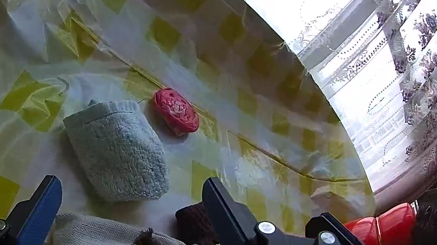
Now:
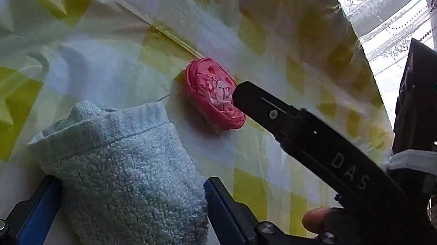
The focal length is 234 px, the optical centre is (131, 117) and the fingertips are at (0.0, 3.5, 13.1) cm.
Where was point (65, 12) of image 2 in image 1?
[78, 55]
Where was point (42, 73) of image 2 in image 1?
[66, 89]
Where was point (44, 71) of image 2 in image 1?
[67, 89]
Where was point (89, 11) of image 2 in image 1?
[92, 56]
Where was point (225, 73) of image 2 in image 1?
[181, 97]
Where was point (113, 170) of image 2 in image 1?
[113, 126]
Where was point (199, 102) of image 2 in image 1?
[163, 114]
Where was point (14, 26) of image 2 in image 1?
[48, 59]
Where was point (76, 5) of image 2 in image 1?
[84, 52]
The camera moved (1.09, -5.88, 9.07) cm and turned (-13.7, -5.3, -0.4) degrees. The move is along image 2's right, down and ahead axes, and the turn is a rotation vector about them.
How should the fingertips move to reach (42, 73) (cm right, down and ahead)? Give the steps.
In image 1: (66, 89)
Lens distortion: small
With the camera's turn undone = (66, 89) rotated by (13.7, 5.3, 0.4) degrees = (86, 30)
Shift in x = 86 - 42 = 44 px
Pixels from centre = 86 - 131 = -45 px
Depth = (focal length * move right - pixels from centre * move ahead) / shift = (234 * 1.09 - (-45) * 9.07) / 44 = (255.06 - (-408.15)) / 44 = 663.21 / 44 = 15.1 cm
Right of the camera: about -6.1 cm
Down from the camera: about -3.0 cm
Offset = (right, down, depth) - fingertips = (-6.1, -3.0, 15.1) - (0.0, 3.5, 13.1) = (-6.1, -6.5, 2.0) cm
Between the fingers? no
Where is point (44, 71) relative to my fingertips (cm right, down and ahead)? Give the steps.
In image 1: (67, 89)
Lens distortion: small
With the camera's turn undone = (67, 89) rotated by (13.7, 5.3, 0.4) degrees = (87, 30)
Shift in x = 87 - 44 = 43 px
Pixels from centre = 87 - 131 = -44 px
Depth = (focal length * move right - pixels from centre * move ahead) / shift = (234 * 1.09 - (-44) * 9.07) / 43 = (255.06 - (-399.08)) / 43 = 654.14 / 43 = 15.2 cm
Right of the camera: about -6.0 cm
Down from the camera: about -3.1 cm
Offset = (right, down, depth) - fingertips = (-6.0, -3.1, 15.2) - (0.0, 3.5, 13.1) = (-6.0, -6.6, 2.1) cm
Between the fingers? no
